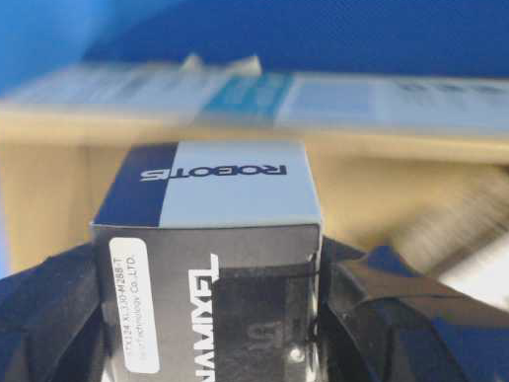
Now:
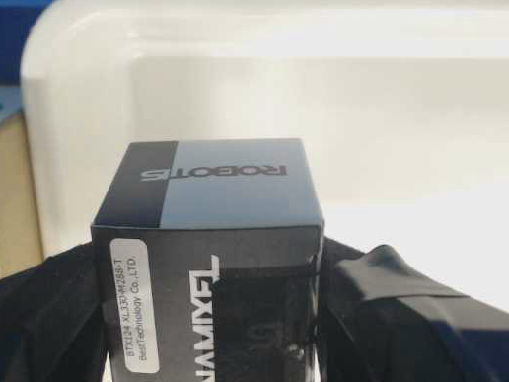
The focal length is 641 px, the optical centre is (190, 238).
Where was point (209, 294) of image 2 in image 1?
moved
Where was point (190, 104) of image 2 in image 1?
out of view
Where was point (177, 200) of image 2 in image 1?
moved
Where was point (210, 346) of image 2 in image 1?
moved
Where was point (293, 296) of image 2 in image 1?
moved
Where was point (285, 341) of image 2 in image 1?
moved
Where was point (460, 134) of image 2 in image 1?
out of view
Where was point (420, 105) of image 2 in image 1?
out of view
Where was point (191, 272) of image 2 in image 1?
moved
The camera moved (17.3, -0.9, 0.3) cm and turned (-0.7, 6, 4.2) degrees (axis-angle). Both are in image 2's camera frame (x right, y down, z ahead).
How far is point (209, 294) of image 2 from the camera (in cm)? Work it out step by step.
Match in image 1: it moved, so can't triangulate
Depth by eye ~ 13.3 cm
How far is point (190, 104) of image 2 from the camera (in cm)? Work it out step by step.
Match in image 1: out of view, so can't triangulate
Depth by eye ~ 22.8 cm
